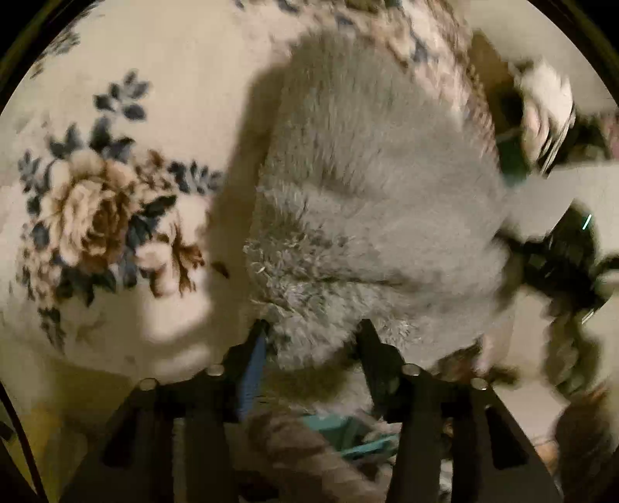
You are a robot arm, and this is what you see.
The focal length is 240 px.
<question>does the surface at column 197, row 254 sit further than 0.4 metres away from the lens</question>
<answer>No</answer>
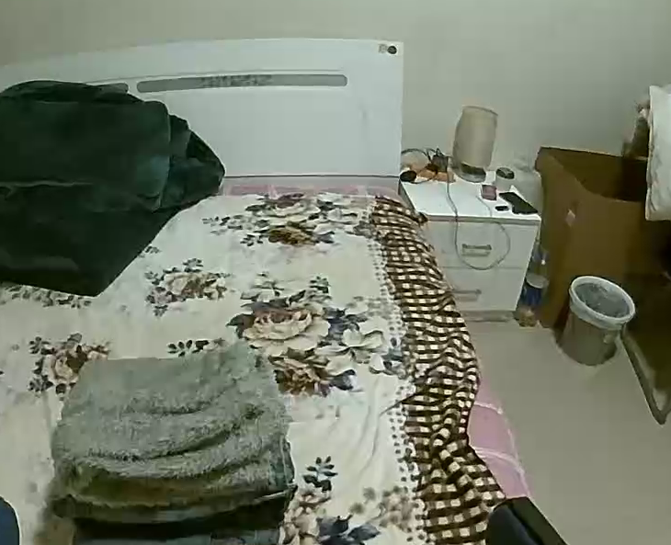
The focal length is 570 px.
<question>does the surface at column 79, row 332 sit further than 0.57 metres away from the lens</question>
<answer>Yes</answer>
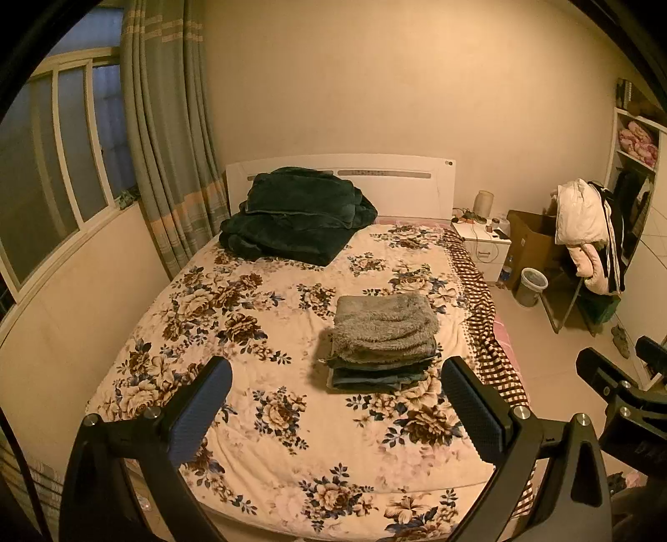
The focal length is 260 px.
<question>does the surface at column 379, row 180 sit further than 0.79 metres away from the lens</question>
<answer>Yes</answer>
